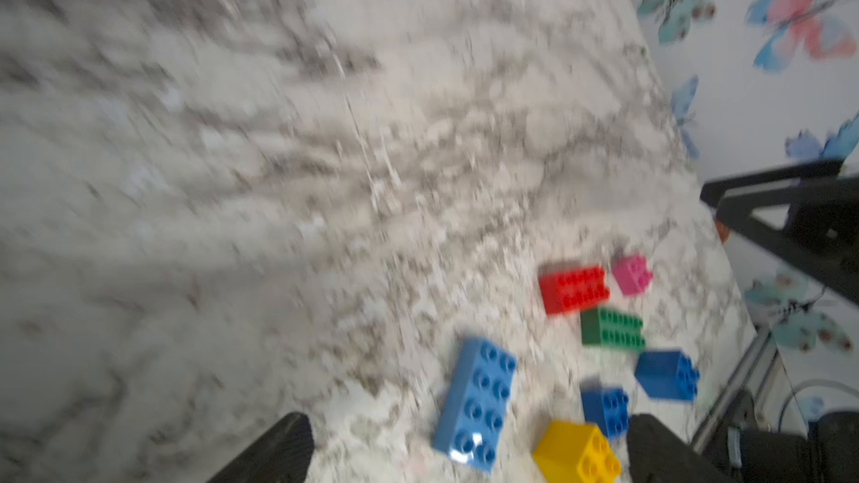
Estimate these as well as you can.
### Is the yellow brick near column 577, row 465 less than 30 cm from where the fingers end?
Yep.

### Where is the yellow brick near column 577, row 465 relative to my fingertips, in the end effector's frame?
Right by 7.0 cm, down by 12.2 cm and forward by 6.1 cm.

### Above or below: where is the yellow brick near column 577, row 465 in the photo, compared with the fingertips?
Below.

